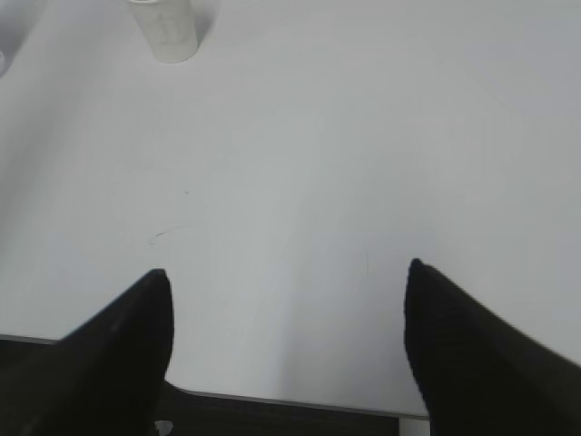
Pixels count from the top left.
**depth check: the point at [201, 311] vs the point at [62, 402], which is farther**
the point at [201, 311]

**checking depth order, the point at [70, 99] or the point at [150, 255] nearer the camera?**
the point at [150, 255]

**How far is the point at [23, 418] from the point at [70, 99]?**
19.4 inches

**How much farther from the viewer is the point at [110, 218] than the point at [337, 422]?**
3.7 inches

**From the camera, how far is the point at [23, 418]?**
2.4 inches

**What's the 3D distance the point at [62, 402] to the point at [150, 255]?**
12.6 inches

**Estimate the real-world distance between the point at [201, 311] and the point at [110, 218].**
4.9 inches

